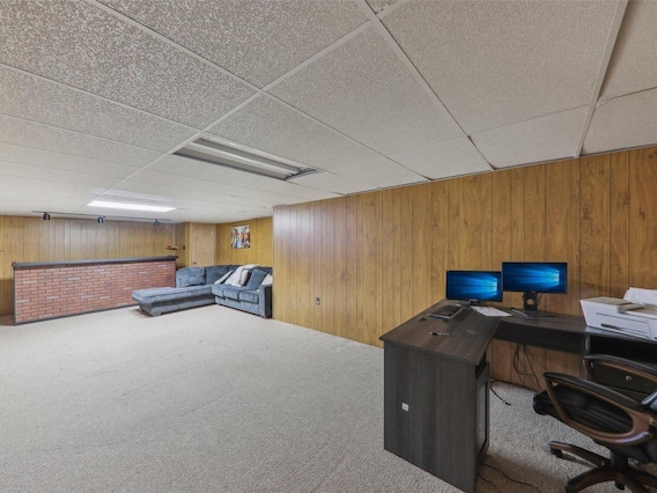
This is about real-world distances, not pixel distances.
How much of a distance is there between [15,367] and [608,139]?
6.21 meters

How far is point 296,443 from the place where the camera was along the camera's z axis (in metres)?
1.91

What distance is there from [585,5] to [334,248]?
3575 mm

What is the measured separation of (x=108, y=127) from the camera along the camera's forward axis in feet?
5.42

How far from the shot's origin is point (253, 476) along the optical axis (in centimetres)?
164

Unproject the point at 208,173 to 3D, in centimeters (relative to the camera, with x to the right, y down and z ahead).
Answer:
(-124, -76, 274)

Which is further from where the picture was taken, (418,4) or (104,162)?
(104,162)

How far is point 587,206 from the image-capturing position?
2470 millimetres

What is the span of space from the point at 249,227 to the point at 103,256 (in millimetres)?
3583

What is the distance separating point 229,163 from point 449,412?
266 centimetres

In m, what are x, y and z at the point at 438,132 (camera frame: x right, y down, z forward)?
(0.75, -0.78, 1.88)

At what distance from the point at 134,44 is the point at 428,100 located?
134cm

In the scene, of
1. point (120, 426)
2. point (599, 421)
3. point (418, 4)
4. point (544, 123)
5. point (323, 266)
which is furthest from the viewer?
point (323, 266)

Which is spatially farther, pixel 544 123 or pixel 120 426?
pixel 120 426

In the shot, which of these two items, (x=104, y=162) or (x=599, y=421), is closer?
(x=599, y=421)

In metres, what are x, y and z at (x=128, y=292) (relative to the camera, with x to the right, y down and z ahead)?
(-4.71, 1.07, 6.24)

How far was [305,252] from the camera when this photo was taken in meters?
4.72

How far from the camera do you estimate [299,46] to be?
1.05 metres

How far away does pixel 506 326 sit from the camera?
2.45m

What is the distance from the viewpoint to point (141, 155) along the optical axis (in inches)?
84.8

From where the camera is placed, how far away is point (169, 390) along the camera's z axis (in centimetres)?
261

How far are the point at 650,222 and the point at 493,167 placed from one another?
1.22 m

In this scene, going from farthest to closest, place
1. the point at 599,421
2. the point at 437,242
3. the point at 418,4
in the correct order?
the point at 437,242 → the point at 599,421 → the point at 418,4
